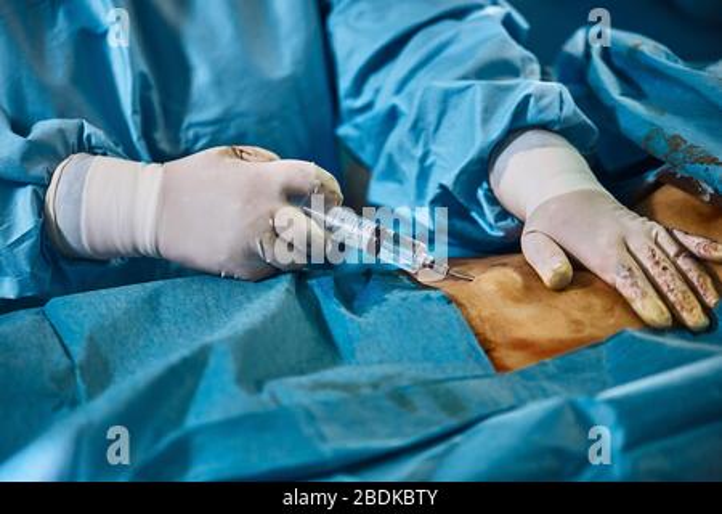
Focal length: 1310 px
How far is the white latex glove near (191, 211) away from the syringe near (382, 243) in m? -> 0.130 m
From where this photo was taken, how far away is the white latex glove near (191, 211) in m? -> 0.876 m
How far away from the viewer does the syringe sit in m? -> 0.877 m
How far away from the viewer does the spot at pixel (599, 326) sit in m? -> 0.829 m
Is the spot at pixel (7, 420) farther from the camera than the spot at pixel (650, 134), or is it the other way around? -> the spot at pixel (650, 134)
